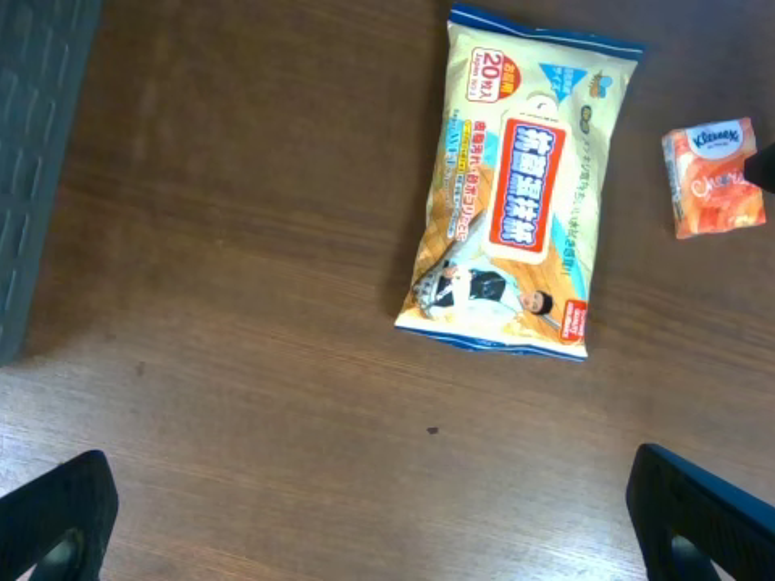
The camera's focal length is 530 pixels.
Is the small orange packet inside 60 centimeters of the manipulator's finger tips? Write 1 for yes and 0 for no. -> 1
